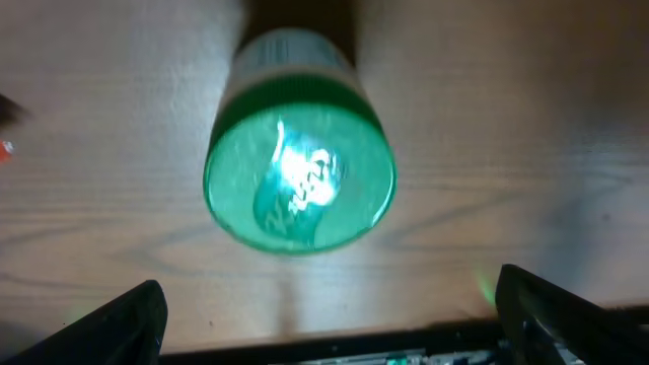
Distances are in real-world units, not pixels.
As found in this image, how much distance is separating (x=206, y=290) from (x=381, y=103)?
0.698 feet

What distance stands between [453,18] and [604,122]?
13.5 cm

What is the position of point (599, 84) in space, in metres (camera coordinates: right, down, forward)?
(0.165, -0.057, 0.193)

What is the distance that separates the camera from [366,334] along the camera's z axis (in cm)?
35.9

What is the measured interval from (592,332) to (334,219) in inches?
2.83

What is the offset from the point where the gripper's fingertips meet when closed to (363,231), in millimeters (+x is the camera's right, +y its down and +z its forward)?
(15, -16, 25)

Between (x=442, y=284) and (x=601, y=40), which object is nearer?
(x=601, y=40)

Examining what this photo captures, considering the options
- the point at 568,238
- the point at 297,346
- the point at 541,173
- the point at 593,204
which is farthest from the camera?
the point at 297,346

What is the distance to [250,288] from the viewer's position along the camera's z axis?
28.5cm

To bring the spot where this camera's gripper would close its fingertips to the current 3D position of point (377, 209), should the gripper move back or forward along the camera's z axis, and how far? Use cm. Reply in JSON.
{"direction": "forward", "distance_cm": 2.0}

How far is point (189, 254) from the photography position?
25.0 cm

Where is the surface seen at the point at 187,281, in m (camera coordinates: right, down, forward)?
(-0.111, 0.083, 0.270)

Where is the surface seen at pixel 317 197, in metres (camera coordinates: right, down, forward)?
(-0.001, 0.005, 0.108)

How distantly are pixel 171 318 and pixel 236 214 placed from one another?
0.250m

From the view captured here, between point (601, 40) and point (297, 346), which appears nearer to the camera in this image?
point (601, 40)

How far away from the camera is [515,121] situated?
0.666 feet

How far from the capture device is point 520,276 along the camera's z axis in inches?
3.29

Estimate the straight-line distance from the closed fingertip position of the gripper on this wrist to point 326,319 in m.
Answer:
0.259

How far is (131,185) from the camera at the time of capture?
0.669 ft

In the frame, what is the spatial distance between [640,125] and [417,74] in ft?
0.538

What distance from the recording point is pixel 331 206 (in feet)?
0.364

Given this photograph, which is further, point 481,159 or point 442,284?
point 442,284

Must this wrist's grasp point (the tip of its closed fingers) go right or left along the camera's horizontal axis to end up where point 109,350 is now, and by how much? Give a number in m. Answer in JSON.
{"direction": "left", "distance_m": 0.046}

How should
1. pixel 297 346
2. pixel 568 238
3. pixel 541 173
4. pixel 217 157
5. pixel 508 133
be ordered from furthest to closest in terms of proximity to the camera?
pixel 297 346
pixel 568 238
pixel 541 173
pixel 508 133
pixel 217 157

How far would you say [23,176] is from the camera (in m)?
0.193

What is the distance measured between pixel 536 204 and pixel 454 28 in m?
0.164

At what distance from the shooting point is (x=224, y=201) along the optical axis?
0.107m
